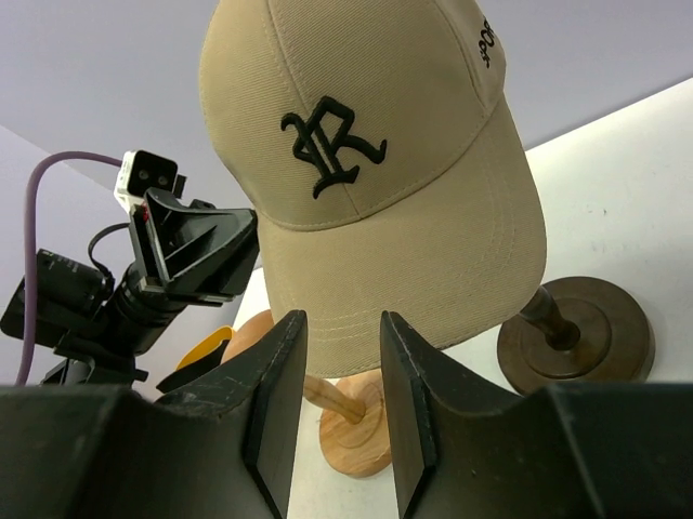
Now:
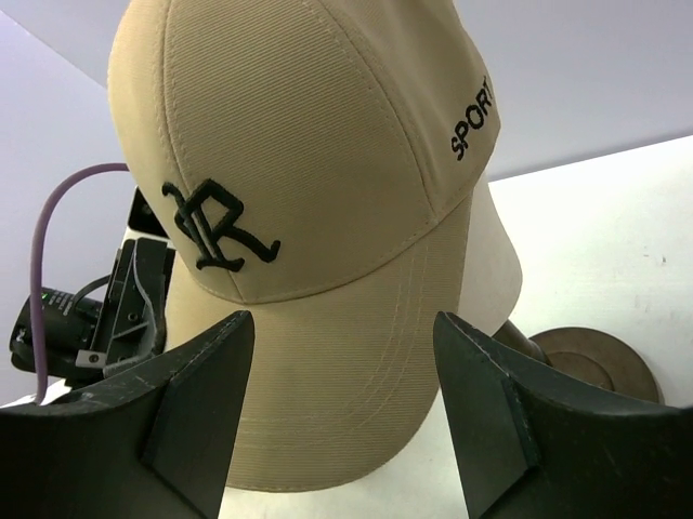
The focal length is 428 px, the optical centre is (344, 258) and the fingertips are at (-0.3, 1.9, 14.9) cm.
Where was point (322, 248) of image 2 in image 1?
[417, 144]
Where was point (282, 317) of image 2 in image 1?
[395, 220]
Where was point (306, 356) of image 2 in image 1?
[427, 244]
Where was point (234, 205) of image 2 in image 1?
[347, 115]
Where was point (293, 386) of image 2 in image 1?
[421, 270]
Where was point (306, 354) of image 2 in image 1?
[426, 243]
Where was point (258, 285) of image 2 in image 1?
[372, 192]
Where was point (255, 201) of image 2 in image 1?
[362, 108]
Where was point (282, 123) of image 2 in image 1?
[371, 36]
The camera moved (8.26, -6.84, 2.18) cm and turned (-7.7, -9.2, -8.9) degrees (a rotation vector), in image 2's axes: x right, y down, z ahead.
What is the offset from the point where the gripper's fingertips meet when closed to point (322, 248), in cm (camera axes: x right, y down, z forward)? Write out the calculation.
Same point in image 1: (417, 144)
Lens distortion: small
Without the rotation = (417, 144) rotated by (7.7, 9.2, 8.9) degrees = (519, 93)
Disparity in x = 519 − 322 = 197 px
Pixels from centre = 519 − 344 = 175 px
Depth = (focal length × move right − pixels from centre × move ahead) ÷ disparity = (428 × 8.26 − 175 × 2.18) ÷ 197 = (3535.28 − 381.5) ÷ 197 = 3153.78 ÷ 197 = 16.0 cm
Right of the camera = (x − centre x) × depth ÷ focal length = (322 − 344) × 16.0 ÷ 428 = -0.8 cm
Down from the camera = (y − centre y) × depth ÷ focal length = (248 − 258) × 16.0 ÷ 428 = -0.4 cm
Offset = (right, down, depth) − fingertips = (-0.8, -0.4, 16.0) − (-0.3, 1.9, 14.9) = (-0.5, -2.3, 1.1) cm
Between the fingers? no
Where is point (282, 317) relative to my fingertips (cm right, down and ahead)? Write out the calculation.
Same point in image 1: (395, 220)
Lens distortion: small
Without the rotation = (395, 220) rotated by (7.7, 9.2, 8.9) degrees = (479, 173)
Disparity in x = 479 − 282 = 197 px
Pixels from centre = 479 − 344 = 135 px
Depth = (focal length × move right − pixels from centre × move ahead) ÷ disparity = (428 × 8.26 − 135 × 2.18) ÷ 197 = (3535.28 − 294.3) ÷ 197 = 3240.98 ÷ 197 = 16.5 cm
Right of the camera = (x − centre x) × depth ÷ focal length = (282 − 344) × 16.5 ÷ 428 = -2.4 cm
Down from the camera = (y − centre y) × depth ÷ focal length = (317 − 258) × 16.5 ÷ 428 = 2.3 cm
Offset = (right, down, depth) − fingertips = (-2.4, 2.3, 16.5) − (-0.3, 1.9, 14.9) = (-2.1, 0.4, 1.6) cm
Between the fingers? maybe
